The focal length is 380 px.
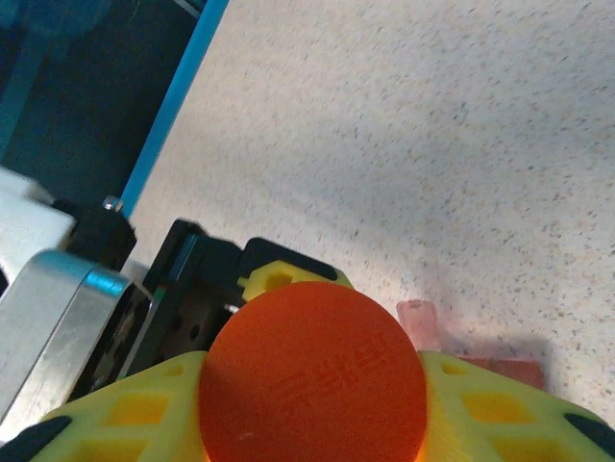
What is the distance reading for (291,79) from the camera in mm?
450

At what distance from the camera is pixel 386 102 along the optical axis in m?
0.362

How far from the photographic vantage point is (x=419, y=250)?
0.310 meters

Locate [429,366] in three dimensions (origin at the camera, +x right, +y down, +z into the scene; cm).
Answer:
(2.5, 2.7, 7.8)

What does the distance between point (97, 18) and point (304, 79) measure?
34.4 cm

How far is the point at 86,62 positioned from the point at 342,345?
64.5 centimetres

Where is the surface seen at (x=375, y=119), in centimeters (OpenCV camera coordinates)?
(6.5, -11.2, 36.6)

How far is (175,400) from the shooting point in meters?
0.067

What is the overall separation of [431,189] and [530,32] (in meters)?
0.144

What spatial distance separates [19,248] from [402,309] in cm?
22.8

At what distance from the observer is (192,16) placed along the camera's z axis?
629mm

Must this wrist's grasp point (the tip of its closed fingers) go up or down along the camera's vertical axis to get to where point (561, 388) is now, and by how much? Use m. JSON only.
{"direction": "down", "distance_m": 0.062}

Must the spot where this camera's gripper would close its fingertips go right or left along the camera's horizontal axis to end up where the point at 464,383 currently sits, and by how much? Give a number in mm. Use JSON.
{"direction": "right", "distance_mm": 29}

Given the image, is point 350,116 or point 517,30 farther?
point 350,116

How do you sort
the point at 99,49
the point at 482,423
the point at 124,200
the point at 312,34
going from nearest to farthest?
1. the point at 482,423
2. the point at 312,34
3. the point at 99,49
4. the point at 124,200

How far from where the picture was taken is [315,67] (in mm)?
430

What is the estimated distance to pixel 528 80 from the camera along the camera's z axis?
0.288 metres

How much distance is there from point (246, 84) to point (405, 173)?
281 mm

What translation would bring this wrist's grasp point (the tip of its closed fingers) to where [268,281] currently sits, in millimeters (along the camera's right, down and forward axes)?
(-17, -16, 57)

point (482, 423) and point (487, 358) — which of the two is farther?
point (487, 358)

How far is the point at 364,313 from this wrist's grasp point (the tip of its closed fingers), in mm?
26

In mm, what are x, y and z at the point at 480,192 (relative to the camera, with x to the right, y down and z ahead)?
(134, -33, 291)

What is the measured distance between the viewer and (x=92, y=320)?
0.277ft

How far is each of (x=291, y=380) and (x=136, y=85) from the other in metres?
0.665

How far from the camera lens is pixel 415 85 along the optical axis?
34.7 centimetres

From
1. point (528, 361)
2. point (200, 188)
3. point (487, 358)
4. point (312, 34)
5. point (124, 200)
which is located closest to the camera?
point (528, 361)
